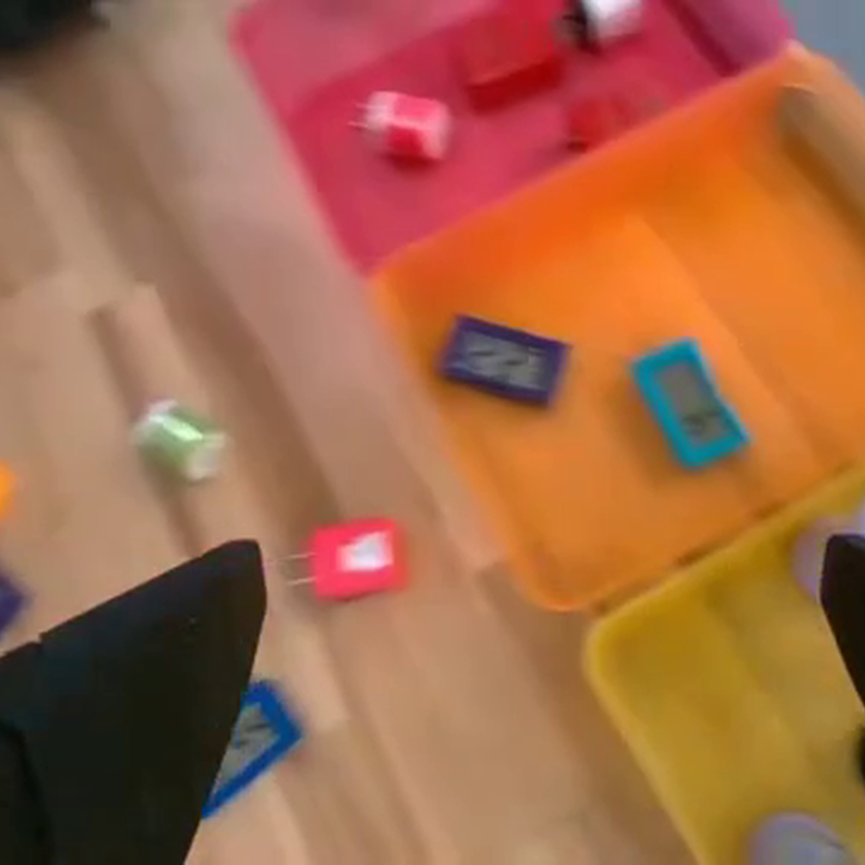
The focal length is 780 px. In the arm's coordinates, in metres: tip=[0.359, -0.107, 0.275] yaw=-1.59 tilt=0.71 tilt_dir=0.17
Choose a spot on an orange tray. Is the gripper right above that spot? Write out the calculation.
Orange tray: pixel (755, 231)
Where the gripper would land: (599, 657)
Offset right in the picture: about 0.095 m
Offset up in the picture: about 0.227 m
Picture right, in the arm's axes = (cos(yaw), sin(yaw)) = (cos(-1.59), sin(-1.59)) = (-0.019, -1.000)
Picture up, in the arm's axes = (-sin(yaw), cos(yaw)) = (1.000, -0.019)
Move = offset right * picture right + offset up * picture up = 0.095 * (-0.019, -1.000) + 0.227 * (1.000, -0.019) = (0.225, -0.099) m
New position = tip + move = (0.359, -0.107) + (0.225, -0.099) = (0.584, -0.206) m
Distance to move = sqrt(0.225^2 + (-0.099)^2) = 0.246 m
Lined up (within 0.02 m)? 0.246 >= 0.02, so no
